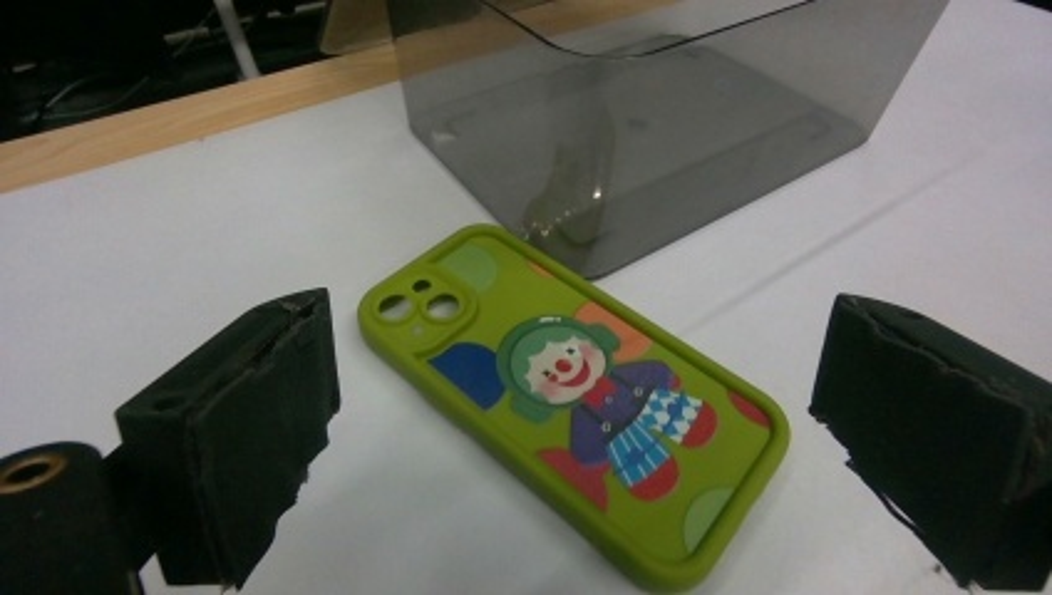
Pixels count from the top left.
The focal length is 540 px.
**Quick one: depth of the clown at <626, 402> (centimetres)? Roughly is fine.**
18 cm.

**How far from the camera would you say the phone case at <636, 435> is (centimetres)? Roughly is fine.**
17 cm.

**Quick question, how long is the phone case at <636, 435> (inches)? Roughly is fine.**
6 in.

